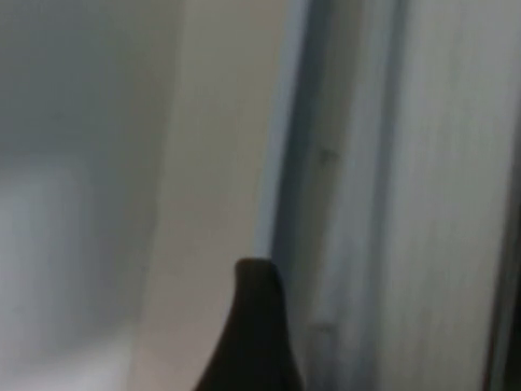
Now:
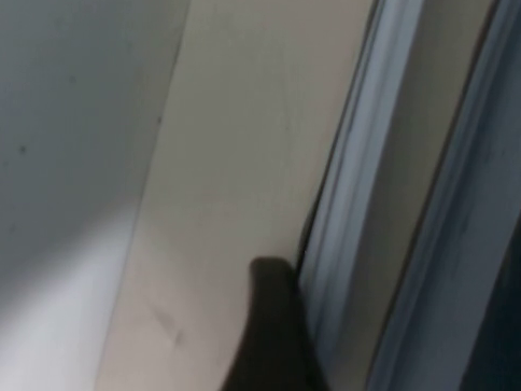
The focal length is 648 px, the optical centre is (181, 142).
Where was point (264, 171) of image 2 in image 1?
[205, 302]
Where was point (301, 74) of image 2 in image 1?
[223, 229]
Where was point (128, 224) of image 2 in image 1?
[116, 346]
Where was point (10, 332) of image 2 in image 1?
out of view
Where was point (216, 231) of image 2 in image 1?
[177, 349]
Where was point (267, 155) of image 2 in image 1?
[206, 290]
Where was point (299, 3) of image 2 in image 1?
[218, 179]
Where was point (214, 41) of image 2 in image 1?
[167, 207]
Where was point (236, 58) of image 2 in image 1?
[182, 219]
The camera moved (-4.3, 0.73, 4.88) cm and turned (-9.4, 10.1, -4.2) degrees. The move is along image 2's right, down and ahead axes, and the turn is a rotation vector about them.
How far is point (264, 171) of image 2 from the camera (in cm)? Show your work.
Same point in image 1: (205, 302)
Lens distortion: small
With the camera's turn undone = (205, 302) rotated by (9.4, -10.1, 4.2) degrees = (83, 191)
Disparity in x = 83 − 264 = -181 px
Pixels from centre = 83 − 181 = -98 px
Depth = (focal length × move right − pixels from centre × move ahead) / disparity = (648 × (-4.3) − (-98) × 4.88) / (-181) = (-2786.4 − (-478.24)) / (-181) = -2308.16 / (-181) = 12.8 cm
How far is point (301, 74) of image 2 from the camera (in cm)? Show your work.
Same point in image 1: (223, 229)
Lens distortion: small
With the camera's turn undone = (223, 229) rotated by (9.4, -10.1, 4.2) degrees = (106, 121)
Disparity in x = 106 − 301 = -195 px
Pixels from centre = 106 − 181 = -75 px
Depth = (focal length × move right − pixels from centre × move ahead) / disparity = (648 × (-4.3) − (-75) × 4.88) / (-195) = (-2786.4 − (-366)) / (-195) = -2420.4 / (-195) = 12.4 cm
